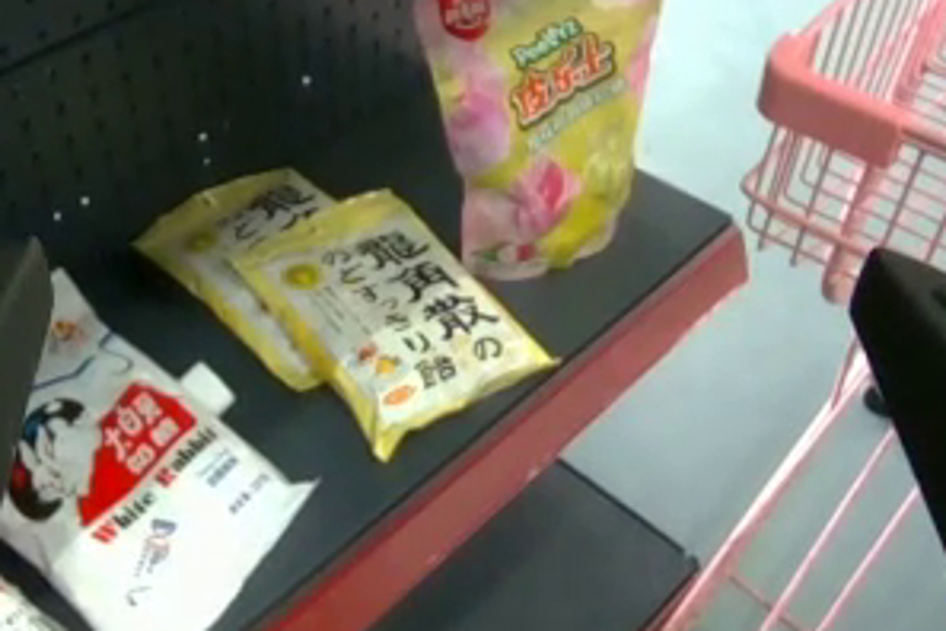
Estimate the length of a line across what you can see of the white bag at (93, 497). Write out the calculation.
Actual span: about 11.6 cm
Endpoints: (36, 565), (183, 393)
Apparent span = sqrt((183 - 36)^2 + (565 - 393)^2) = 226 px
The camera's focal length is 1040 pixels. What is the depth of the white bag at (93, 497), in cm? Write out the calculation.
Distance = focal length * actual span / apparent span = 1040 * 11.6 / 226 = 53.4 cm
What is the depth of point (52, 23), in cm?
61.2
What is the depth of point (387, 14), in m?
0.79
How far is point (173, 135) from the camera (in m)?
0.71
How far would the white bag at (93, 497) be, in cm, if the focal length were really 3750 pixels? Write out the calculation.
Distance = focal length * actual span / apparent span = 3750 * 11.6 / 226 = 192.5 cm
